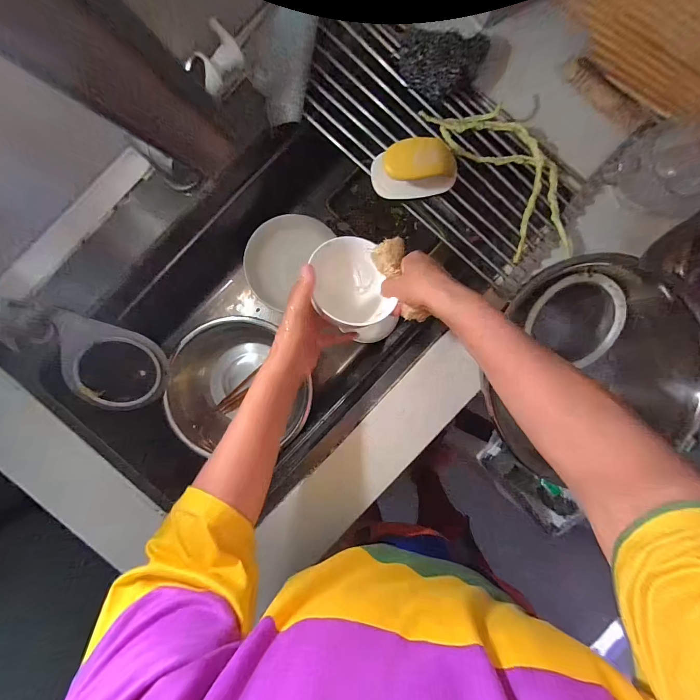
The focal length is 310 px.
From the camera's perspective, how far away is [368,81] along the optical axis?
42.9cm

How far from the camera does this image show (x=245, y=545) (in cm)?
29.4

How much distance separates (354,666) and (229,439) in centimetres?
21.0

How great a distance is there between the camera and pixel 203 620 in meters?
0.218

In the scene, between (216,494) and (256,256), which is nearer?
(216,494)

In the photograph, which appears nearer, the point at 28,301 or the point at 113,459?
the point at 28,301

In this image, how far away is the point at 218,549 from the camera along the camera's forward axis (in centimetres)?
27.9

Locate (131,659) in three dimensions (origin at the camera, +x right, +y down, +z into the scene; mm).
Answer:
(-139, 197, 196)

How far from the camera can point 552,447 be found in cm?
26.3

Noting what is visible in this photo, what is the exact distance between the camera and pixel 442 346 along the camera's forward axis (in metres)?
0.447

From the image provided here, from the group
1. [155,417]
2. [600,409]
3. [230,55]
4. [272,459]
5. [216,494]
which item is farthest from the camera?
[155,417]

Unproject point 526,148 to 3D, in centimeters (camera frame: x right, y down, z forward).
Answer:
(25.0, -28.5, 43.5)

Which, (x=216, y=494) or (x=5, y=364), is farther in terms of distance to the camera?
(x=5, y=364)

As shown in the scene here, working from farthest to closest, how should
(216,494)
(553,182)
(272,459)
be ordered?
(553,182) → (272,459) → (216,494)

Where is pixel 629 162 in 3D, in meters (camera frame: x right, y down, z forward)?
(0.377, -0.253, 0.415)

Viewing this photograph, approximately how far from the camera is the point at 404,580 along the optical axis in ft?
0.926

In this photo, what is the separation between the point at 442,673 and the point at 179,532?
0.229m

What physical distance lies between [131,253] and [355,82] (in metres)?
0.396

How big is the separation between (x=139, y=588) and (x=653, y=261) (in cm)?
70.1

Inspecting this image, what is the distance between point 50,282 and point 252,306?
0.302 meters

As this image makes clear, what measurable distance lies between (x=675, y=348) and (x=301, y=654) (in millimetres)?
523

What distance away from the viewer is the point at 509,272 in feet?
1.485

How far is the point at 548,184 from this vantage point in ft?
1.444
